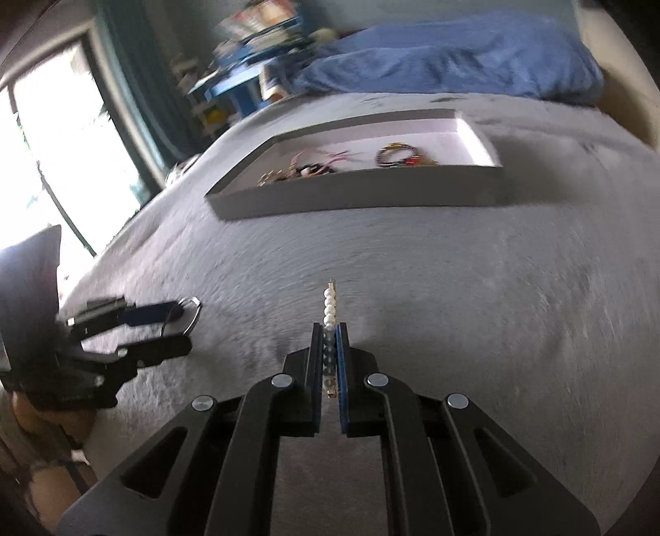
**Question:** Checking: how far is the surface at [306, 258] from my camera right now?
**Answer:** 18.7cm

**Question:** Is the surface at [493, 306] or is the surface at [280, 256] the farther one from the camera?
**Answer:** the surface at [280, 256]

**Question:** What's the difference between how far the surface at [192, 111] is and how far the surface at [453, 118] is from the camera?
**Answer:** 137.0cm

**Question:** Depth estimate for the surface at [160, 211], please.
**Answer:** 39.8cm

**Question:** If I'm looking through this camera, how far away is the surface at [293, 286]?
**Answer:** 17.0cm

